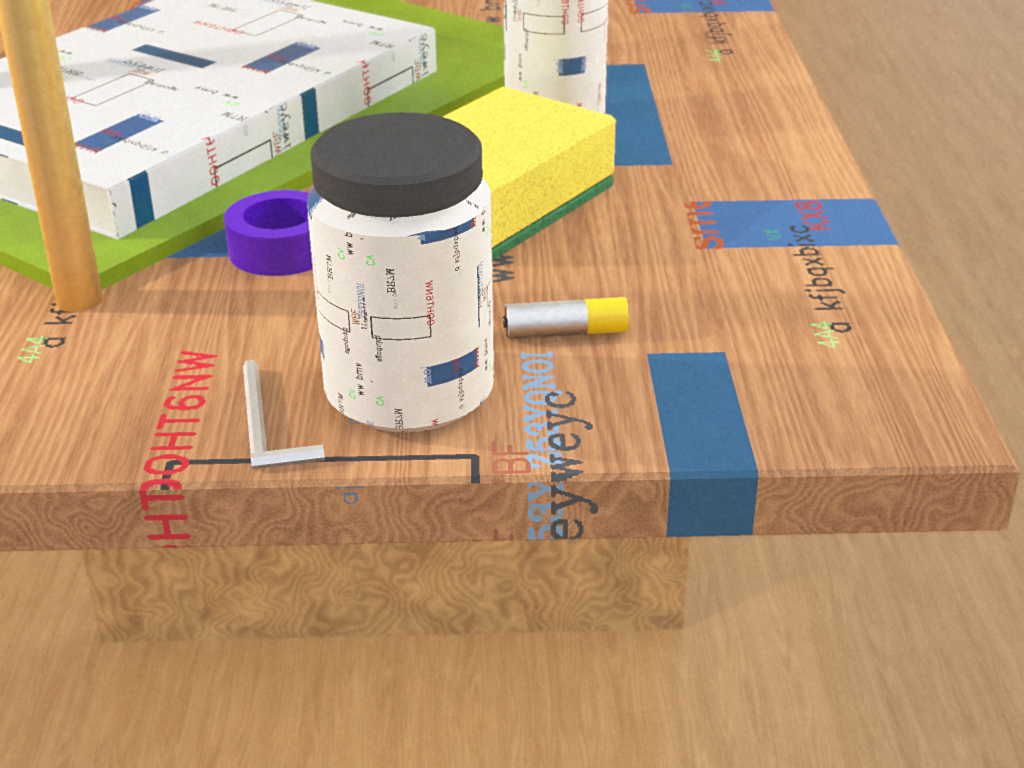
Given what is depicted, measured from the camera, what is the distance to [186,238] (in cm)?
67.4

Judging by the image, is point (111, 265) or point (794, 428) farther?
point (111, 265)

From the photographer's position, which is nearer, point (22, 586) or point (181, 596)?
point (181, 596)

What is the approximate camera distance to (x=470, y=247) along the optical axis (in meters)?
0.514

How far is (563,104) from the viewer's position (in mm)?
721

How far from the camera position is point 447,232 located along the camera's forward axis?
0.503 m

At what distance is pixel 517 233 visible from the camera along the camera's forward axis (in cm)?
67.2

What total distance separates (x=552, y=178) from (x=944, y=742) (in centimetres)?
94.8

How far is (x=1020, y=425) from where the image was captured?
186.8cm

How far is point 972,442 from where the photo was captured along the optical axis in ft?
1.774

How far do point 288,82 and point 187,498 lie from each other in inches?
11.98

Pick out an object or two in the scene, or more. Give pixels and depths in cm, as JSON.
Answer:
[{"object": "book", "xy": [207, 96], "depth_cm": 74.3}, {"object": "hex key", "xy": [258, 429], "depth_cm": 54.2}]

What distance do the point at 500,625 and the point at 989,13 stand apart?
2224mm

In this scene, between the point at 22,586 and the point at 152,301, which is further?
the point at 22,586

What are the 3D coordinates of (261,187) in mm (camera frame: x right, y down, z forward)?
(-121, -95, 711)

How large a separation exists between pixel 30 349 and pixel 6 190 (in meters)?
0.133

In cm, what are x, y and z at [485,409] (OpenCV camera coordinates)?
(-1.0, 1.0, 56.2)

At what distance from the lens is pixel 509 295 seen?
0.636 metres
